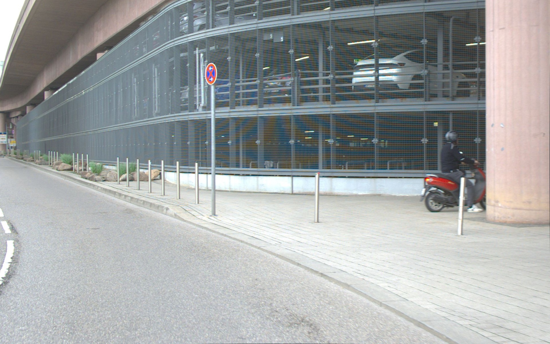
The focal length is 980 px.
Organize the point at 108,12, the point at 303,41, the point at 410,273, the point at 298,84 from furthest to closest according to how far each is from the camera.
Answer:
1. the point at 108,12
2. the point at 303,41
3. the point at 298,84
4. the point at 410,273

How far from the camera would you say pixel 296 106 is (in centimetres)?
2872

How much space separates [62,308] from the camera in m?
9.21

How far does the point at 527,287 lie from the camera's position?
9.71 meters

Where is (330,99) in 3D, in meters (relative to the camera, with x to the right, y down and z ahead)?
(1.70, -2.03, 29.29)

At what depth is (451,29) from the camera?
98.8ft

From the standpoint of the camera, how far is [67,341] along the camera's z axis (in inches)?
298

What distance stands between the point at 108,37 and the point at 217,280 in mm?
52972

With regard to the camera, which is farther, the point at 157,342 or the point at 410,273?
the point at 410,273

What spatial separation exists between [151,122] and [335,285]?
31.1m

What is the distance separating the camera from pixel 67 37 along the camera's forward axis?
78928 mm

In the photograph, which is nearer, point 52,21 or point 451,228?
point 451,228

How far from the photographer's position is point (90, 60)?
72554 mm

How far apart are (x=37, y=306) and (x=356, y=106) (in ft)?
61.0

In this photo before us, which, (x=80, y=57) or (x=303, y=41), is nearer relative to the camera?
(x=303, y=41)

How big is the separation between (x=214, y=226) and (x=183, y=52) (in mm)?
17770

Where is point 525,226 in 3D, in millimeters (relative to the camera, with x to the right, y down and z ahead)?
(4264, 966, 16612)

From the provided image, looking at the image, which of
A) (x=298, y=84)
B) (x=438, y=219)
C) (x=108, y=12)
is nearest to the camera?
(x=438, y=219)

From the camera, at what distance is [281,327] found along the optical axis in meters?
8.08

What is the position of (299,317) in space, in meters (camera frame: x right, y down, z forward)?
(0.22, 1.28, 8.51)

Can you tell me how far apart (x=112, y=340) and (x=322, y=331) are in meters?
1.67

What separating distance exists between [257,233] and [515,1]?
19.7ft

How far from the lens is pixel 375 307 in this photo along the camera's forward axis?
354 inches
